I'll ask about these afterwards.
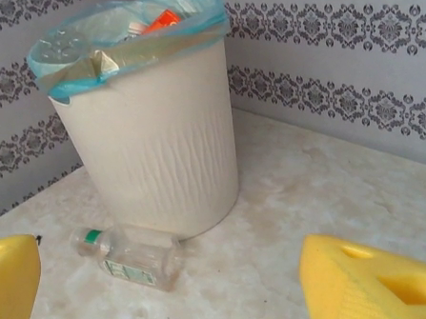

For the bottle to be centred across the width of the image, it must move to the right.
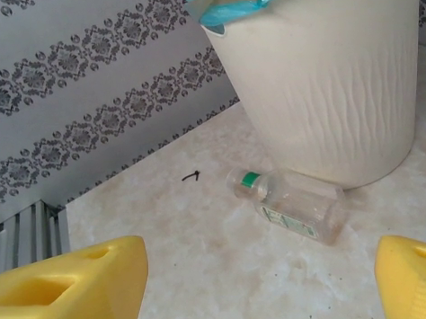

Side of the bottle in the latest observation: right.
